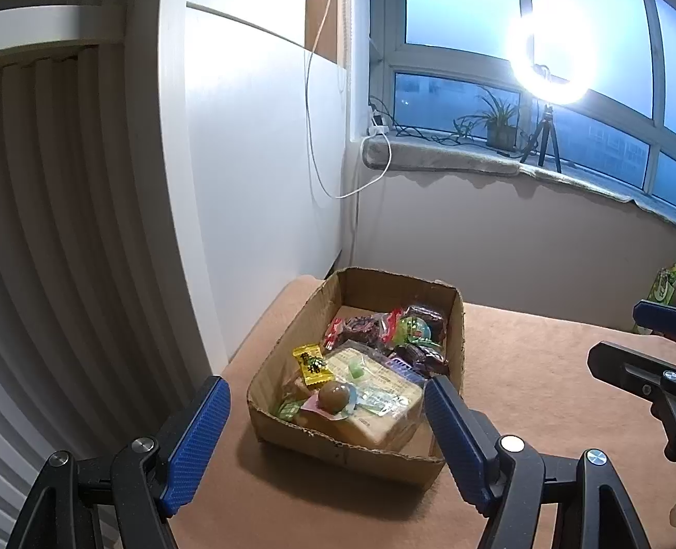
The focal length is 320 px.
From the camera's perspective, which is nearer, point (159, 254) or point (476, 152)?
point (159, 254)

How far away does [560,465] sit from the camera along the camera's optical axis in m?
0.059

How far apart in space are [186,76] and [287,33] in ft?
0.828

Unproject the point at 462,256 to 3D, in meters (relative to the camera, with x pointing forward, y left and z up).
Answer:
(0.866, -0.355, 0.055)

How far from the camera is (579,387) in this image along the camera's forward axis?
313mm

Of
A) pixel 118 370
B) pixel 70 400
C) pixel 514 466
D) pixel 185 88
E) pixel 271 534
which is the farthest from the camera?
pixel 118 370

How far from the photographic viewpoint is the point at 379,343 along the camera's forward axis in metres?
0.344

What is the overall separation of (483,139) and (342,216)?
2.547 feet

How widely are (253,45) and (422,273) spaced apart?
762 millimetres

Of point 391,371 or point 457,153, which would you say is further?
point 457,153

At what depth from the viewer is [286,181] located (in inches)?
18.69

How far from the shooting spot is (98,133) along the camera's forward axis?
21.4 cm

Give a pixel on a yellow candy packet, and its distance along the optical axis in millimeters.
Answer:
(311, 364), 293 millimeters

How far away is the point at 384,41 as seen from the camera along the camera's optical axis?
3.947 ft

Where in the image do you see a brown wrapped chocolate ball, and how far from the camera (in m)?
[334,398], 0.254 m

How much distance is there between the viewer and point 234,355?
38.0cm

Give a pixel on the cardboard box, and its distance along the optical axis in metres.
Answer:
(349, 457), 0.208 metres

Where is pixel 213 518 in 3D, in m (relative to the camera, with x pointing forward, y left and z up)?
(0.186, 0.100, -0.194)

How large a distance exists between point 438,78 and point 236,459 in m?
1.620

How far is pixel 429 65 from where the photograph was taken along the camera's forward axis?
1.236 meters
